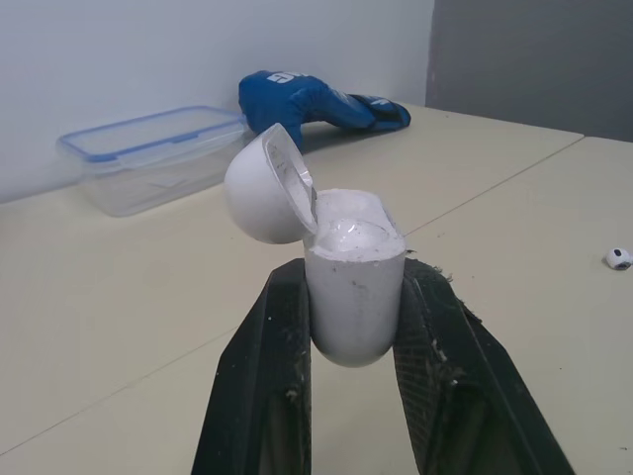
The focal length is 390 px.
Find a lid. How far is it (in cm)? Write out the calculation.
Pixel: (271, 195)
Edge pixels: (248, 145), (292, 242)
Size in the image = √((292 − 248)² + (242 − 145)²) = 107 px
Real size ≈ 2.0 cm
Distance = focal length × real size / size in the image = 390 × 2.0 / 107 = 7.3 cm
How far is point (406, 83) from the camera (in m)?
0.863
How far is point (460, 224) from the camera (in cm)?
37.5
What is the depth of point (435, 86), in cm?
89.4
